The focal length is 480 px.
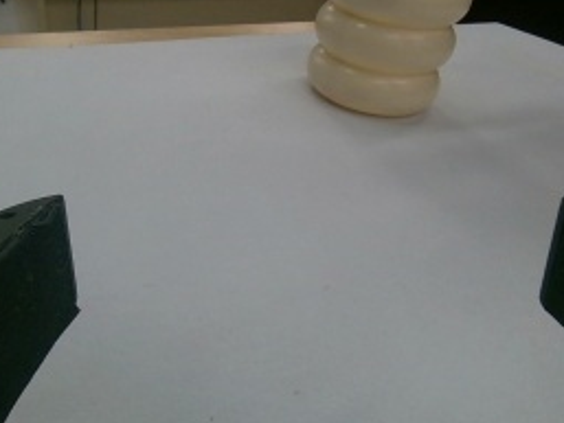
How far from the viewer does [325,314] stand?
192mm

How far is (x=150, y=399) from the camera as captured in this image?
0.491 feet

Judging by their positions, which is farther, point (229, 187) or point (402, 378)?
point (229, 187)

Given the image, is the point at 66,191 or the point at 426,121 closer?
the point at 66,191

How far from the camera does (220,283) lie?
19.6cm

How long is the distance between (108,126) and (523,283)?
24.3 cm

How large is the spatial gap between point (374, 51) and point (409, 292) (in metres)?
0.187

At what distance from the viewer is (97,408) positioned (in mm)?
144

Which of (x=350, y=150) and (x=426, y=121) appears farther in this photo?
(x=426, y=121)

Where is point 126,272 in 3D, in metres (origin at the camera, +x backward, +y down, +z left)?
(-0.191, 0.025, 0.064)

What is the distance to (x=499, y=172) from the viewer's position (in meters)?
0.318

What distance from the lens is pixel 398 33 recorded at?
0.323 meters

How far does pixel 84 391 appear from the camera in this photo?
14.8 cm

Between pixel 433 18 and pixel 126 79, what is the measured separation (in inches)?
8.61

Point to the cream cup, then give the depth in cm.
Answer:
(389,33), 32.3 cm

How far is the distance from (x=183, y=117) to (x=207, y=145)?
39mm

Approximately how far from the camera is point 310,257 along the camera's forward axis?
219mm

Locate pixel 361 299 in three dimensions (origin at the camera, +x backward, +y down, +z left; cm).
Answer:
(-20.2, 3.7, -3.3)
